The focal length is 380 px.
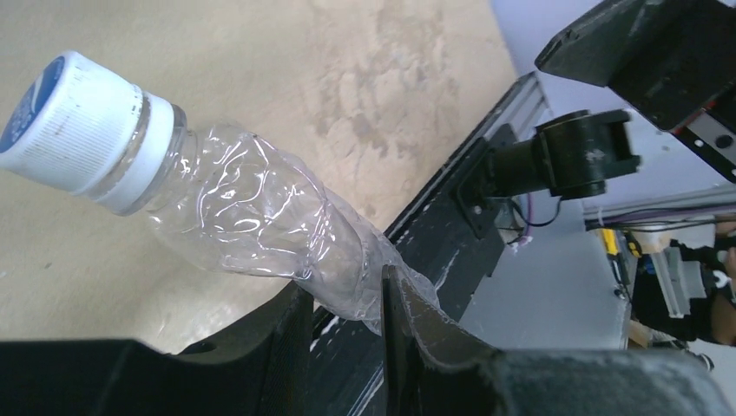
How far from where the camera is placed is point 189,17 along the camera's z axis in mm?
238

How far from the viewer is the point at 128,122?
3.55 inches

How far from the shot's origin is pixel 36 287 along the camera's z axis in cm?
16.7

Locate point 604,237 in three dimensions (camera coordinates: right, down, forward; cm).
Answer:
(49.8, 6.1, 79.8)

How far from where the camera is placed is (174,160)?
0.342 feet

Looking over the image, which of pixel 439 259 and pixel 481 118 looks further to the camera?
pixel 481 118

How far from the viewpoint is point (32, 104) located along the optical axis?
0.084 metres

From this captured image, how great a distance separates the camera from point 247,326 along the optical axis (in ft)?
0.283

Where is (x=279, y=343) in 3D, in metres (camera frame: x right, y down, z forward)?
(-0.019, 0.028, 0.077)

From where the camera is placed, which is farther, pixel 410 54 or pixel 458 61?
pixel 458 61

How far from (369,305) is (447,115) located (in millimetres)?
347

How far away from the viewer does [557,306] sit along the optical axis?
56.0 centimetres

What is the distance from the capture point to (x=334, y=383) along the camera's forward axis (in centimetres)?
26.4

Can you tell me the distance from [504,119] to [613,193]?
1.039 ft

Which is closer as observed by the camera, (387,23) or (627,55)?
(627,55)

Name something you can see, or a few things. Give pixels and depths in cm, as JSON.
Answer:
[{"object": "bottle", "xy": [252, 225], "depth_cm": 12.2}]

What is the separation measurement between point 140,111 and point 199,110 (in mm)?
152

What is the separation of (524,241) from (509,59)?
307mm
